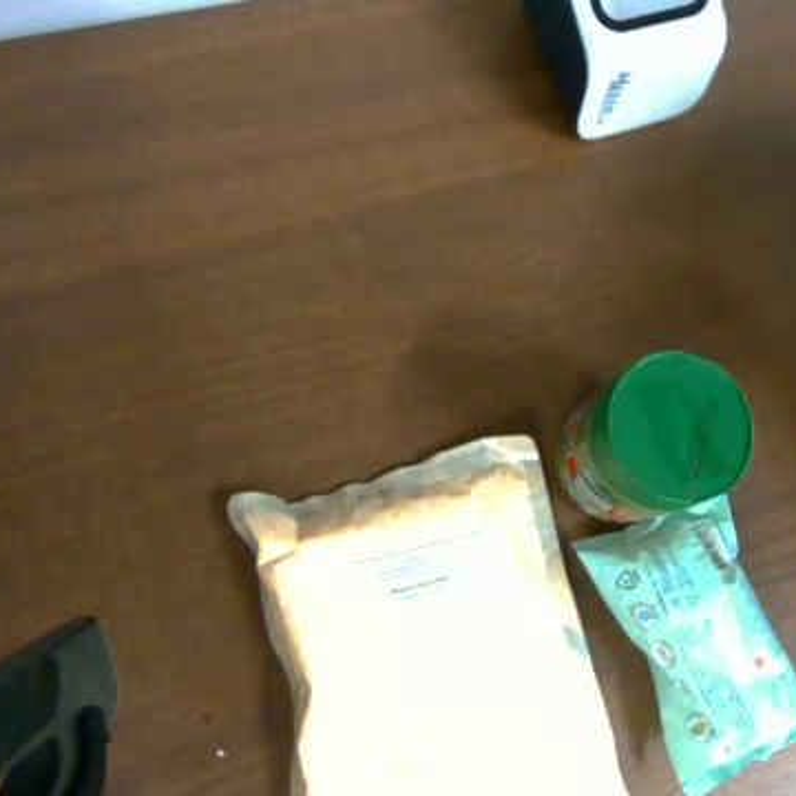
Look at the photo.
Operator: Going left to right through the image, is the packet at (419, 600) the first of the teal pouch and the packet at (419, 600) you would count?
Robot: yes
Operator: Which way do you tap the packet at (419, 600), left or right in this view, to open the gap between it and the teal pouch?
Robot: left
